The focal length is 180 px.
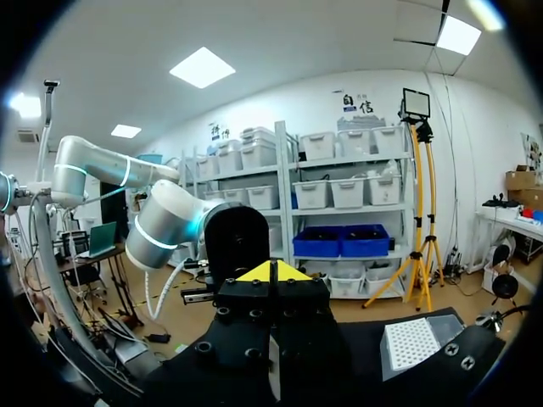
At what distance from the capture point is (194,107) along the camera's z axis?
98.08 inches

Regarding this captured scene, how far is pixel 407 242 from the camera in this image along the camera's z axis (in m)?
1.340

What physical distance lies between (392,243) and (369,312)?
65.2 centimetres

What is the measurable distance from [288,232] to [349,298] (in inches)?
34.49

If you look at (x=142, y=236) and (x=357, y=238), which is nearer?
(x=142, y=236)

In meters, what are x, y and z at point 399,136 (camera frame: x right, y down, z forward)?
(1.037, -0.518, 1.171)

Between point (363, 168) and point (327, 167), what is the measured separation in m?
0.397

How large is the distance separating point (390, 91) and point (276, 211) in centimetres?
202.3

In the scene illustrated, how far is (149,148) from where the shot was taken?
3536 millimetres

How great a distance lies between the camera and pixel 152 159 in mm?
2741

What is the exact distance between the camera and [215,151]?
2.569 metres

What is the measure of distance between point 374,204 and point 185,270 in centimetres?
273.3

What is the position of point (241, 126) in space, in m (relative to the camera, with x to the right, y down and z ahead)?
(-0.485, -1.023, 2.403)

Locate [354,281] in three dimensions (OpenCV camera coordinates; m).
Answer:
(0.684, 0.727, 1.321)

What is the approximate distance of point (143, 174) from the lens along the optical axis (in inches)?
18.77

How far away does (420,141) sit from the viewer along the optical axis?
4.103 ft

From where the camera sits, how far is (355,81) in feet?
5.709

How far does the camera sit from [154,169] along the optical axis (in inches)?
20.55

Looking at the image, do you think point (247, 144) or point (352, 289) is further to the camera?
point (247, 144)

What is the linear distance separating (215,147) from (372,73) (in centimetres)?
253.0

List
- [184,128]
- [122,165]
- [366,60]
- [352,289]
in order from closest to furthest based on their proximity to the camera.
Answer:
[122,165], [352,289], [366,60], [184,128]

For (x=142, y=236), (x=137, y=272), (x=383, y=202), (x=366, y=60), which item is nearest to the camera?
(x=142, y=236)

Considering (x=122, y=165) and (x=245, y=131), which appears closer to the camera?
(x=122, y=165)
